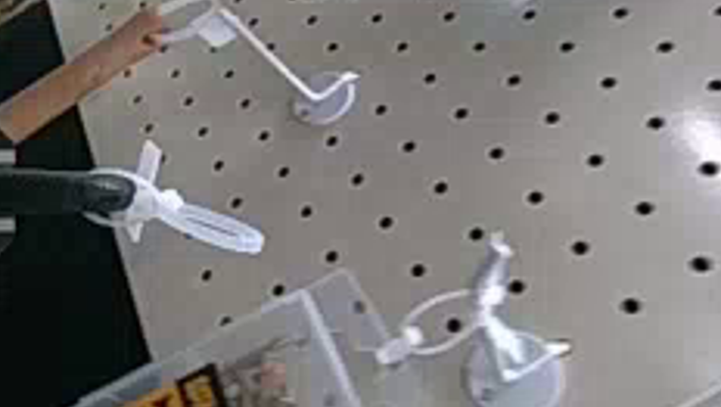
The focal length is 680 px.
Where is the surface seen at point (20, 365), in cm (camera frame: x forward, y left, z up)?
(36.4, 19.2, -9.2)

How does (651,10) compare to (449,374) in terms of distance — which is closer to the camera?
(449,374)

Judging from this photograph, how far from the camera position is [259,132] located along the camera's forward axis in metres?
0.364

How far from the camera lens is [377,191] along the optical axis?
1.055 feet

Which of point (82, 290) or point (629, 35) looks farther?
point (82, 290)

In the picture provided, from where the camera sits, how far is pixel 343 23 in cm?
38.5

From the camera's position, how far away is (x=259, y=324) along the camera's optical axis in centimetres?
20.4

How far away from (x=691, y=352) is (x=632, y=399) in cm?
2.6

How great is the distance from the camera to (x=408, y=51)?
35.8cm

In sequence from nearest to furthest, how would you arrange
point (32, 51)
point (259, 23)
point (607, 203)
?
point (607, 203) < point (259, 23) < point (32, 51)

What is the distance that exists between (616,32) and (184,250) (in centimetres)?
23.2

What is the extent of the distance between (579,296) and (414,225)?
74 mm

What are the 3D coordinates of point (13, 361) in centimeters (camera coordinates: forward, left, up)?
(36.6, 19.8, -9.1)

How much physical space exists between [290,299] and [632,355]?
0.129 meters

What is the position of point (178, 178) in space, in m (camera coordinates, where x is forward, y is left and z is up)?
(0.366, 0.101, 0.014)

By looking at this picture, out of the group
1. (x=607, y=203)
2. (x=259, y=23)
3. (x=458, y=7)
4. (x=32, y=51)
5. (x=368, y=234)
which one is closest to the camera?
(x=607, y=203)

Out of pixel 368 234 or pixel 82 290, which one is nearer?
pixel 368 234

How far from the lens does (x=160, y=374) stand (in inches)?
7.99

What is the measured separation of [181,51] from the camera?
42.1cm

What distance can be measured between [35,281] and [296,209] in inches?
7.21

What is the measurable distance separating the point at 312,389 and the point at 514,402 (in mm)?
95

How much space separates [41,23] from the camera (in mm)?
548

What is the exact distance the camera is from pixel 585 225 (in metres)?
0.282
